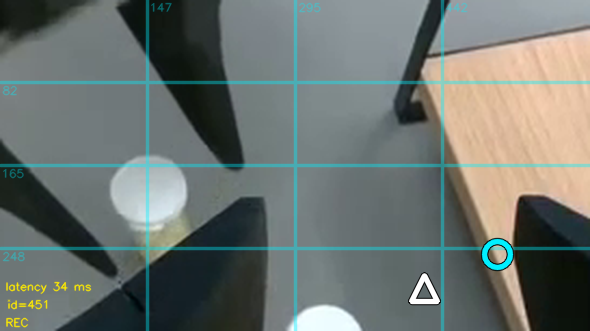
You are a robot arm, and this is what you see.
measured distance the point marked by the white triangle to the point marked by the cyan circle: 2 in
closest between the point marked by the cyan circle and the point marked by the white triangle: the point marked by the cyan circle
